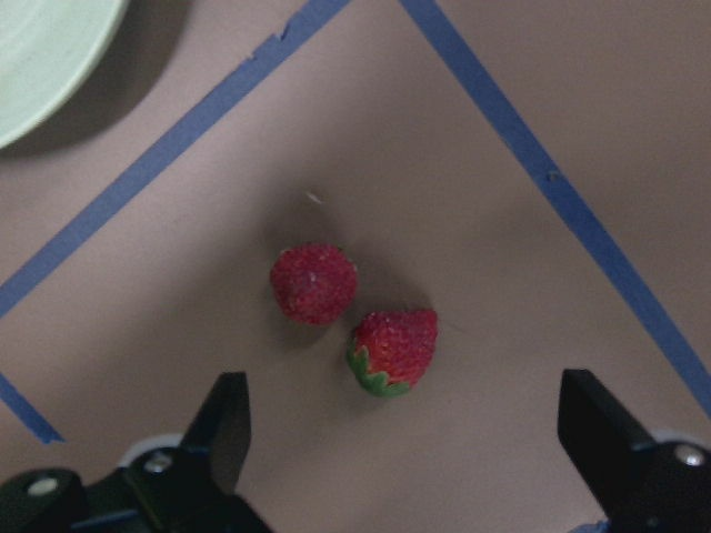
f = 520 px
How far apart, point to point, are point (209, 110) and point (346, 404) (centimetres)? Digits only.
=> 13.0
point (277, 49) further than 13 cm from cam
=> yes
I need the actual distance from point (277, 49) to point (226, 449), not the on-screen one. Answer in centimetres. Digits only.
=> 13.9
